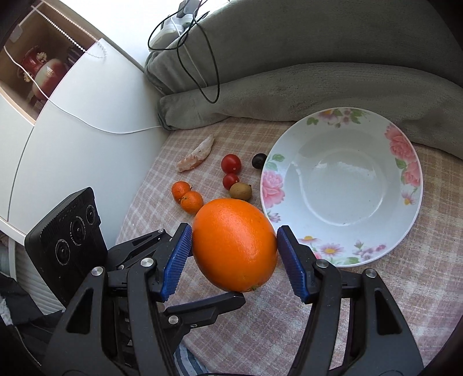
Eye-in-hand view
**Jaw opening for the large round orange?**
around 5.6 cm

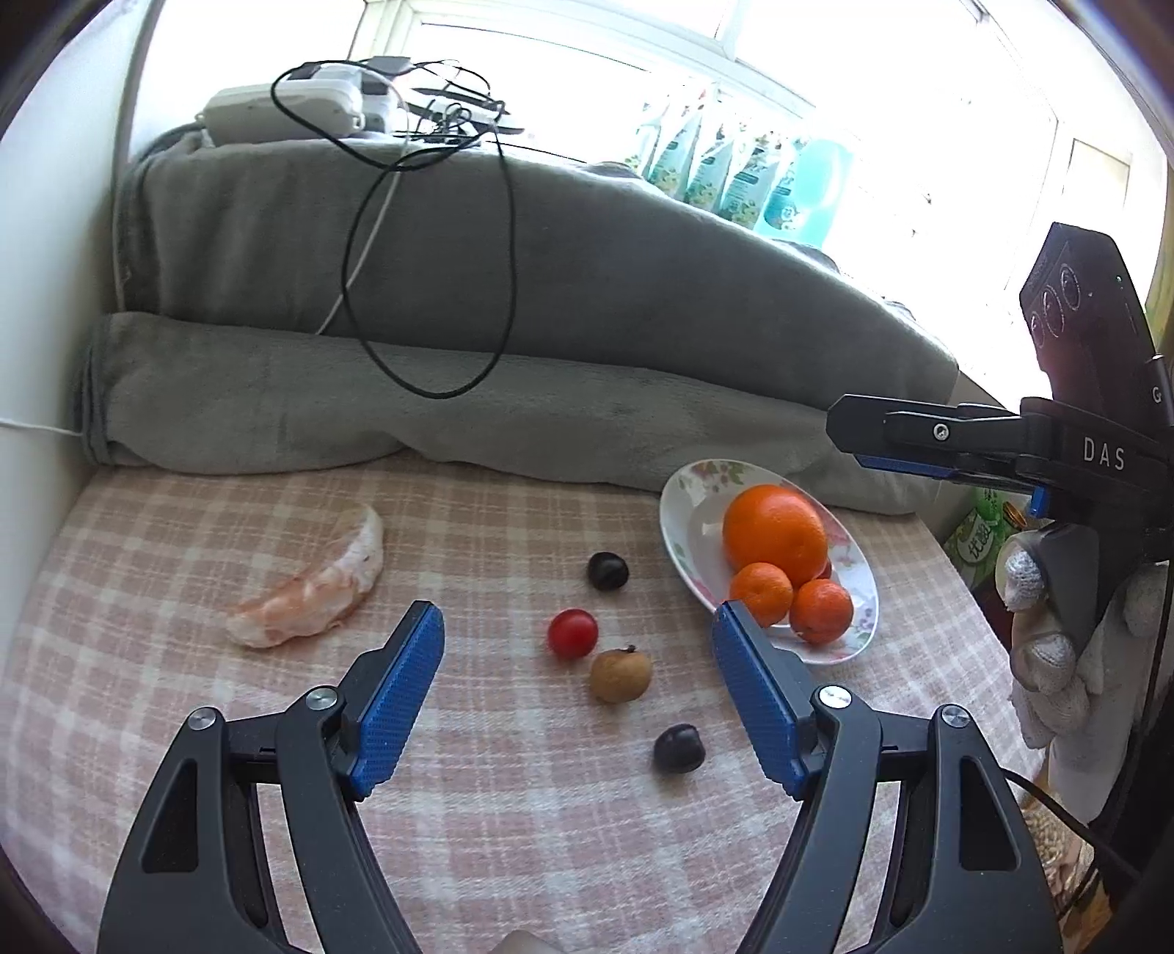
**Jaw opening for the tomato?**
around 2.5 cm

